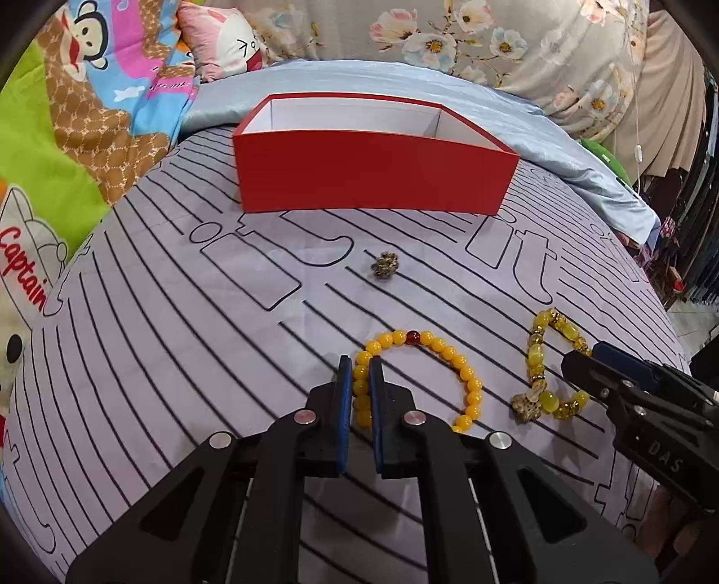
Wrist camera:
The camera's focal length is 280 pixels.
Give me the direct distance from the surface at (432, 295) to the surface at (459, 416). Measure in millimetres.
74mm

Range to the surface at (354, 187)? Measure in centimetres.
19.6cm

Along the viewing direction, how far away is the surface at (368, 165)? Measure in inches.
7.2in

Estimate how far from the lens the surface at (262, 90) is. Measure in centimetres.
39.6cm

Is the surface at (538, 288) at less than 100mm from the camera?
No

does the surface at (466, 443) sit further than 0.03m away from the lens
Yes

